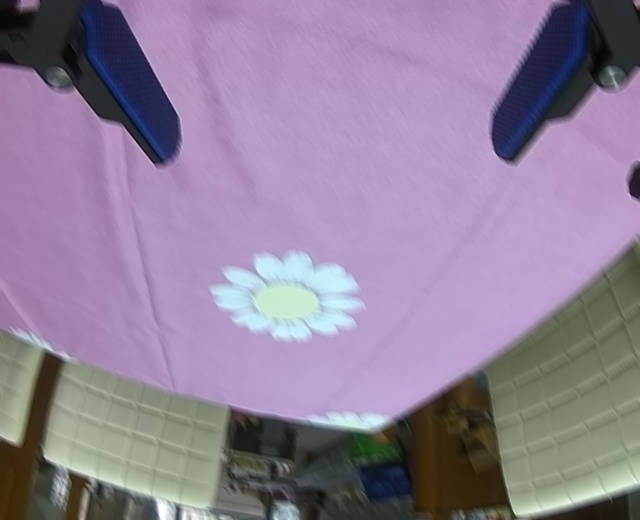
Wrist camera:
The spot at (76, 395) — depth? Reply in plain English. Close to 25.7 inches.
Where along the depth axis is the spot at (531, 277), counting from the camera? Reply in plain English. Somewhere near 11.4 inches.
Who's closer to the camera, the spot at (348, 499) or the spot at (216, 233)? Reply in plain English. The spot at (216, 233) is closer.
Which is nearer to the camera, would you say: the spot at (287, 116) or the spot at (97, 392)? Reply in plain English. Should be the spot at (287, 116).
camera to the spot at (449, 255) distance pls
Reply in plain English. It's roughly 11.0 inches from the lens.
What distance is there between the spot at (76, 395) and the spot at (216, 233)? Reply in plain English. Best guess: 25.7 inches.
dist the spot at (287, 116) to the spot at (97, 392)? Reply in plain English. Close to 29.5 inches.
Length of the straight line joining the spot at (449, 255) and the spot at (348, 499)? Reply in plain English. roughly 191.3 inches
